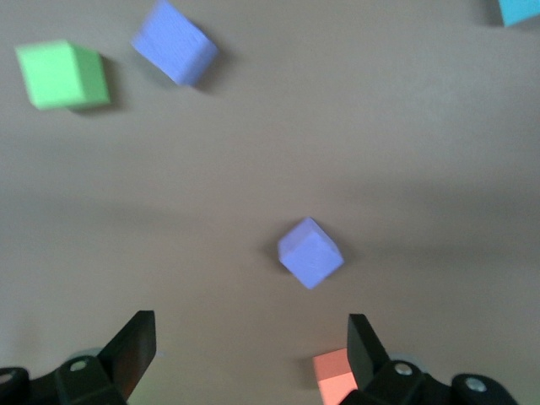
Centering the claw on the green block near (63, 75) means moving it 9 inches left and 7 inches up.
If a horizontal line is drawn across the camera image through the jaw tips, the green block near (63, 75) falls above it.
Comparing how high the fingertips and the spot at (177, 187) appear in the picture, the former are lower.
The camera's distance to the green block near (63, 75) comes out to 14 inches.
